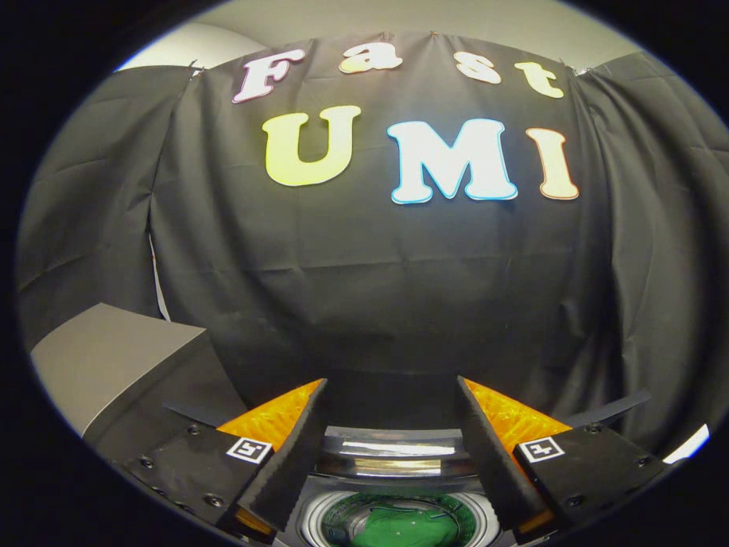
Measured from the camera, pixel column 351, row 126 is 678 millimetres away.
Pixel column 346, row 215 appears at a camera distance of 717 millimetres.
A string stretched from pixel column 351, row 126 to pixel column 212, row 386 would measure 801 millimetres.
Of pixel column 253, row 253 and pixel column 212, row 386, the one in front from the camera's view is pixel column 212, row 386.
The actual distance between pixel column 253, row 253 and pixel column 241, row 164 is close to 340 millimetres.
